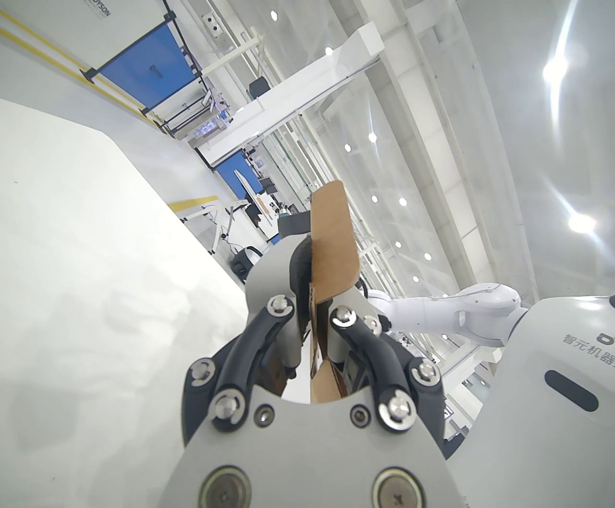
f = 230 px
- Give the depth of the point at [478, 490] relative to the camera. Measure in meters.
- It's roughly 0.30 m from the lens.
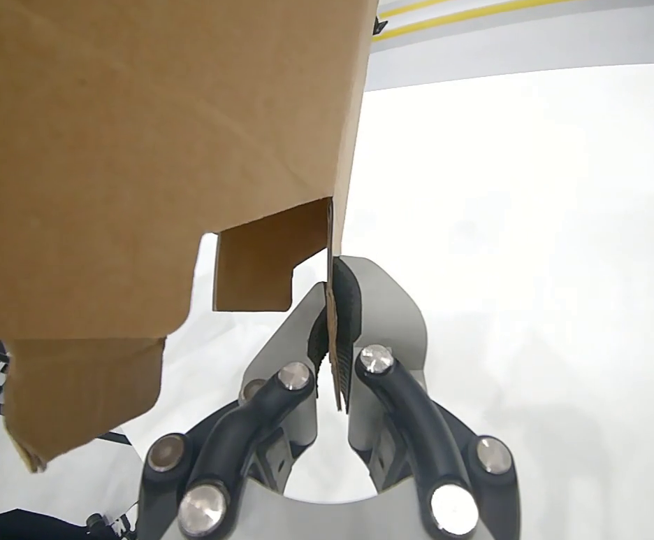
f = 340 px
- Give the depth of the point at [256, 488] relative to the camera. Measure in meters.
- It's roughly 0.06 m from the lens.
